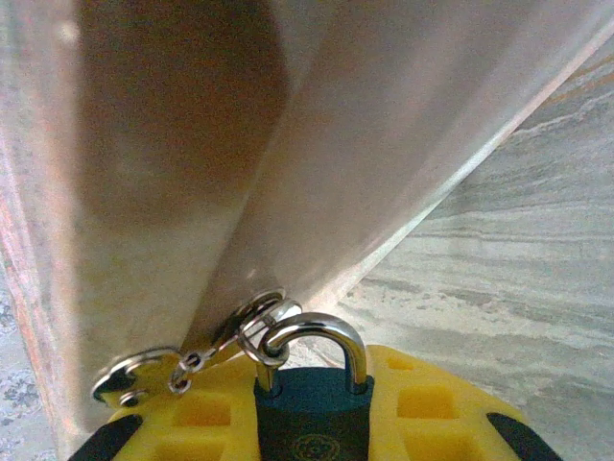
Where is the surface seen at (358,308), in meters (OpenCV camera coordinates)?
(0.017, 0.027, 0.128)

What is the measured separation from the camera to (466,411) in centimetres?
6.9

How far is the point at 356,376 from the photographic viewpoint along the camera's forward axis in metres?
0.077

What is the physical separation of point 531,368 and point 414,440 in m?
0.043

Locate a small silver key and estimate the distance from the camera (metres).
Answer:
[124,379], 0.073 metres

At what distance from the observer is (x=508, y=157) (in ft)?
0.269

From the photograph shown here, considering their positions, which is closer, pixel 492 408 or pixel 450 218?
pixel 492 408

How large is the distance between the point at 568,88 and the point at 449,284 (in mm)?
52

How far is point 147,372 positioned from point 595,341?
0.303ft

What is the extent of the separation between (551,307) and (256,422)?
0.221 feet

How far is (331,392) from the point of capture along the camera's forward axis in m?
0.077

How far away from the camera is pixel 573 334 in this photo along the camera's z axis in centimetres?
8.0

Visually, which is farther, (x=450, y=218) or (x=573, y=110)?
(x=450, y=218)

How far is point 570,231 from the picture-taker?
0.251ft

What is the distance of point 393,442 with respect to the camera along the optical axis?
6.3 centimetres

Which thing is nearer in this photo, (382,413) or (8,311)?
(382,413)

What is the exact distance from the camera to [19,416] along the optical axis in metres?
0.509

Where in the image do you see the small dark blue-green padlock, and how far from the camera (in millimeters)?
(309,427), 72 millimeters

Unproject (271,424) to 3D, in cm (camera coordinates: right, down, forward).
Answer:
(-0.7, 3.8, 7.3)
